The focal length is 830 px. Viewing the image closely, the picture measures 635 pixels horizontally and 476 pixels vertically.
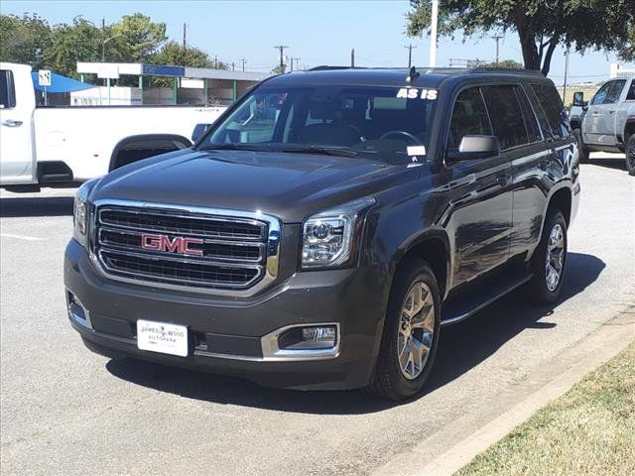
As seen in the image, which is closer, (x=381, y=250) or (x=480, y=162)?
(x=381, y=250)

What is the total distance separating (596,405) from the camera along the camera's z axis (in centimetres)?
448

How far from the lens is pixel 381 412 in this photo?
494 centimetres

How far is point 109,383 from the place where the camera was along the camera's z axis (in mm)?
5395

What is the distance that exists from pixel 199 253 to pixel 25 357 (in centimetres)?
219

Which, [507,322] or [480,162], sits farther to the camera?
[507,322]

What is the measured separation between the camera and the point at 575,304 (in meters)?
7.53

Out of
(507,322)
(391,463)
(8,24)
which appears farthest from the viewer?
(8,24)

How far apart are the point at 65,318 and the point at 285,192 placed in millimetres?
3171

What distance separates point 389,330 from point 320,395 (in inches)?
31.4

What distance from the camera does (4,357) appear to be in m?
5.93

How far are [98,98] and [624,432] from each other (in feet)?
185

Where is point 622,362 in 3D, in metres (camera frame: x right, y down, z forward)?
(1.94, 0.79, 5.29)

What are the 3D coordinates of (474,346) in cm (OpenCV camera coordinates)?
(119, 82, 632)

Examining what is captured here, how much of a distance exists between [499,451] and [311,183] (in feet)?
5.76

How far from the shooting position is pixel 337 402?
5086 mm

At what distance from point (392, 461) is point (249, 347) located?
932 millimetres

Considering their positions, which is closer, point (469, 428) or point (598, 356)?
point (469, 428)

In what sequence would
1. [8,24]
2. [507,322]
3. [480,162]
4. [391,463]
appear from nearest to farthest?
[391,463] < [480,162] < [507,322] < [8,24]

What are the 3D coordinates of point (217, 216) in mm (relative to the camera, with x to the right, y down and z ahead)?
(-527, -113, 4414)

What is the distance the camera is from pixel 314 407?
5023mm

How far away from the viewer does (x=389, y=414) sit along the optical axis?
4.90m

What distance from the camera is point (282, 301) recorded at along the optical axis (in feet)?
14.0
